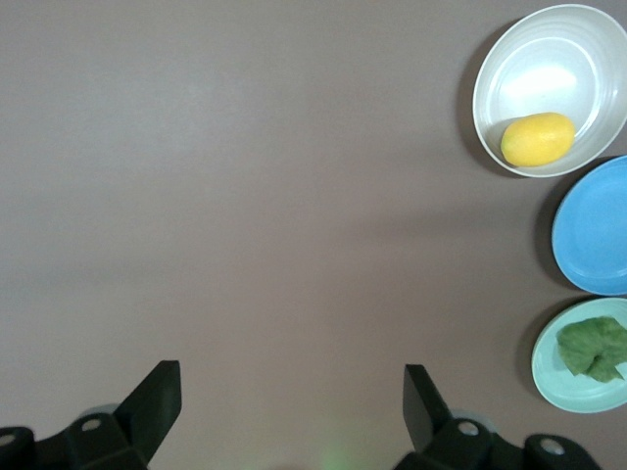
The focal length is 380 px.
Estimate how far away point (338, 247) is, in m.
0.54
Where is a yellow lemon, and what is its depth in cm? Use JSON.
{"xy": [538, 137], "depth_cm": 43.7}
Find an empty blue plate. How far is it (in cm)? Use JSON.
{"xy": [598, 230], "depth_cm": 52.4}
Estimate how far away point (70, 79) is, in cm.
47.3
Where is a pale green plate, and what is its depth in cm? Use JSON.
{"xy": [578, 393], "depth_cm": 59.8}
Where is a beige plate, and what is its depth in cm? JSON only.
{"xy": [549, 69], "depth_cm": 46.9}
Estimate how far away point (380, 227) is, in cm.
53.1
